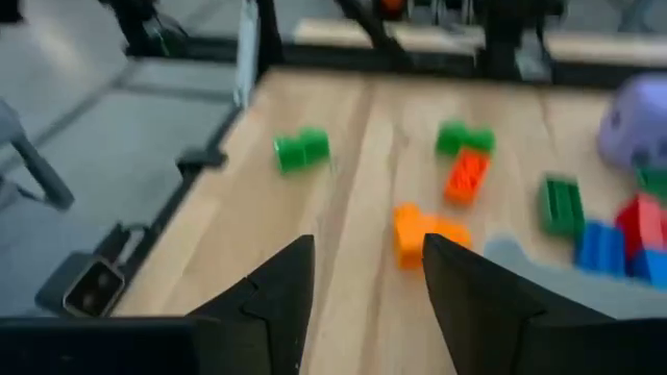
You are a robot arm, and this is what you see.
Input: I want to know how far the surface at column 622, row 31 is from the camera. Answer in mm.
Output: Its depth is about 2055 mm.
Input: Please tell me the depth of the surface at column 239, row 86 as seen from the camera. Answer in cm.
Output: I'd say 50.2 cm.
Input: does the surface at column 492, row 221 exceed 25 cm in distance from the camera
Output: yes
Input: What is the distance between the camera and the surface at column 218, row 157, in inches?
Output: I'd say 16.4 in.
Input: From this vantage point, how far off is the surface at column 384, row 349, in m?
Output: Depth: 0.266 m.
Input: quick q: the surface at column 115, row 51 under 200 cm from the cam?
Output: no
